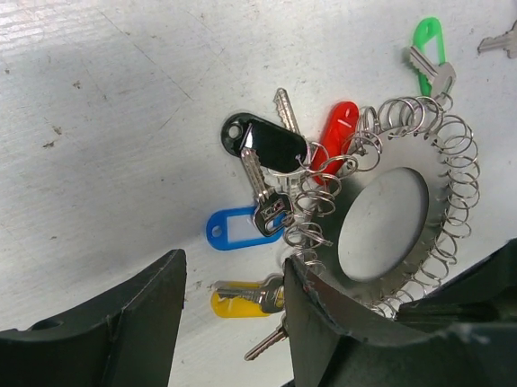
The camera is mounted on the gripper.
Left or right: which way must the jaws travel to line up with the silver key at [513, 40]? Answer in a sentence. To grasp the silver key at [513, 40], the jaws have to slide right.
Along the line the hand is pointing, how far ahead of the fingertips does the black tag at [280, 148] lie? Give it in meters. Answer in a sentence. For the fingertips to be even with the black tag at [280, 148], the arm must advance 0.063 meters.
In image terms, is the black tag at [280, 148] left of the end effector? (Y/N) N.
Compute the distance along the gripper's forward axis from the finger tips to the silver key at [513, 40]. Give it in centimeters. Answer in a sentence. The silver key at [513, 40] lies ahead of the gripper tips, along the gripper axis, by 17.1 centimeters.
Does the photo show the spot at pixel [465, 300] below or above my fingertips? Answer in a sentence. In the photo, the spot at pixel [465, 300] is below the fingertips.
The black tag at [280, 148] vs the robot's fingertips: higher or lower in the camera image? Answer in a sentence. The black tag at [280, 148] is higher in the camera image.
